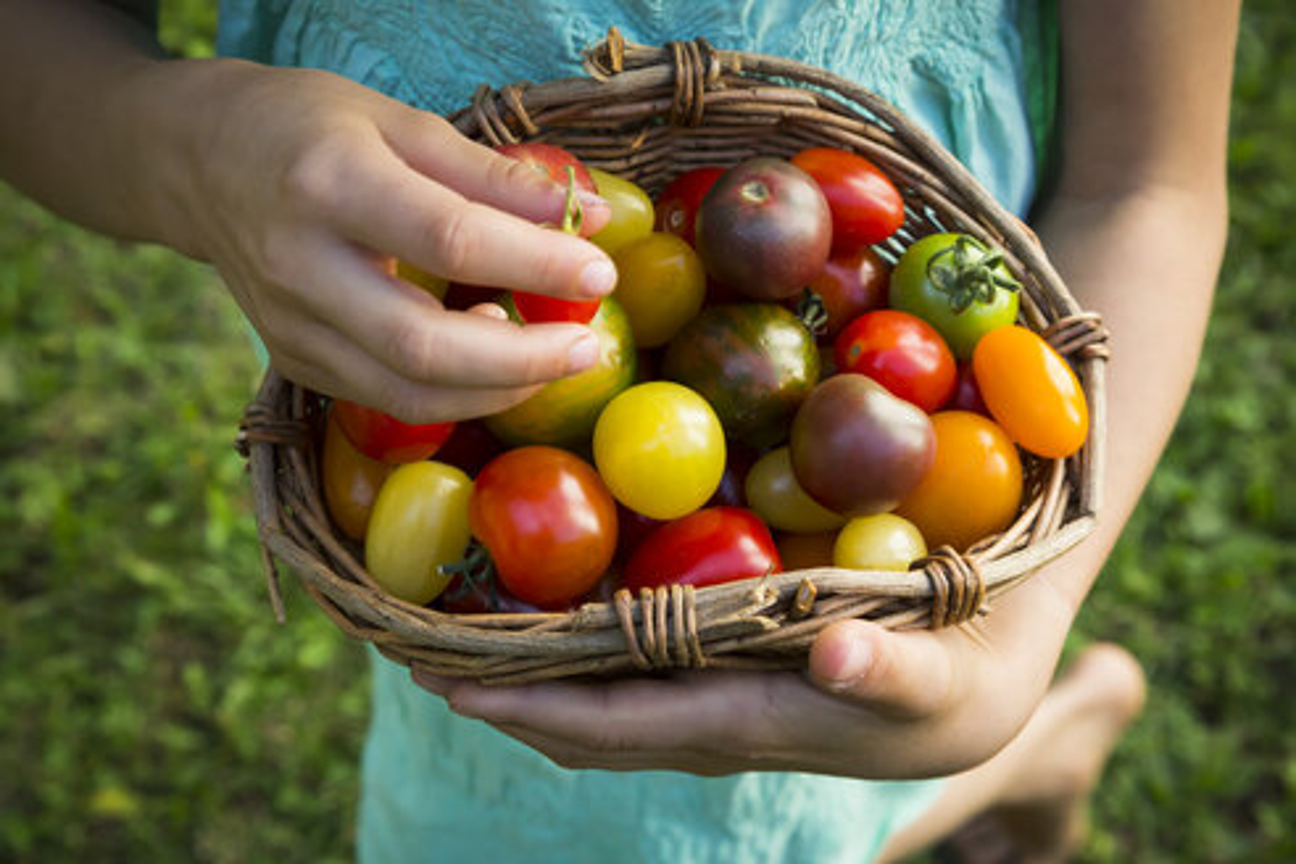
**Estimate the camera's range to the dark purple tomato at (765, 230). Report lengths in centimeters.**
46.9 cm.

**How far does the yellow tomato at (417, 530) lie from the point of view of this shot (centimeters)?**
44.0 cm.

**Say how far the tomato at (543, 522) is from the orange tomato at (965, 483). Report lengths in centimeters.**
12.1 cm.

**Who is nearer to the camera, point (794, 715) or point (1091, 238)?**
Point (794, 715).

**Guess how far the orange tomato at (965, 483) is from the lens. Report lengths in centimeters.**
45.8 cm.

**For the log: distance between the yellow tomato at (417, 530) and the dark purple tomato at (765, 230) (centimeters)?**
13.2 cm.

**What distance is the tomato at (543, 522) from the camera at (centimeters)?**
43.3 cm.

**Say the depth of point (578, 649). Report lengths in centimeters.**
40.8 cm.

